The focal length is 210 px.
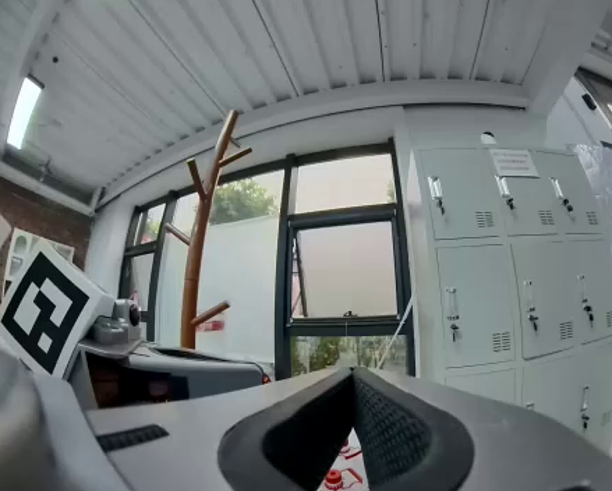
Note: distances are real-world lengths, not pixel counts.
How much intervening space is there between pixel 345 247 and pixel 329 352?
0.819 meters

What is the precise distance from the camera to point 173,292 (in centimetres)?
215.7

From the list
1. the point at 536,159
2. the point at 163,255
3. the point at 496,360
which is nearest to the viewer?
the point at 496,360

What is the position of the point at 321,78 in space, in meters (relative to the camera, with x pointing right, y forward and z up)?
(0.063, 1.504, 1.360)

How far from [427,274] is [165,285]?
2.593 meters

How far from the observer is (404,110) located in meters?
1.419

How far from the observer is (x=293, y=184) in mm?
1878

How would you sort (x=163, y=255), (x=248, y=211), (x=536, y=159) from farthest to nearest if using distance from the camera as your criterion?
1. (x=163, y=255)
2. (x=248, y=211)
3. (x=536, y=159)

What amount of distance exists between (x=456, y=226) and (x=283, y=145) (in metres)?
1.694

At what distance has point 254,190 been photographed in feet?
6.914

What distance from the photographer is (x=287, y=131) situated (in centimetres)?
175.3

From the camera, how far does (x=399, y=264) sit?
1317mm

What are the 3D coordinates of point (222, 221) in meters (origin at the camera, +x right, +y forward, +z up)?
(-0.852, 2.154, 0.251)

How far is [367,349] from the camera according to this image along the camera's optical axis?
1352 millimetres

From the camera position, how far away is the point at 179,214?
2.506 metres

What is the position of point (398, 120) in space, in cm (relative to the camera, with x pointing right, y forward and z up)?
(67.4, 142.9, 100.2)

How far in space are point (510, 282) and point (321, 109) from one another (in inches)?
68.22

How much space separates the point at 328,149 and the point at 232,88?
1.007m

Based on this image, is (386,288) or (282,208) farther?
(282,208)

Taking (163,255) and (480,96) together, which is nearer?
(480,96)

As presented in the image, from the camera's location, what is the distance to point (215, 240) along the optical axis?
6.873 ft

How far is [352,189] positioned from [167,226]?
1.504 metres

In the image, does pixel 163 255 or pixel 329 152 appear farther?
pixel 163 255
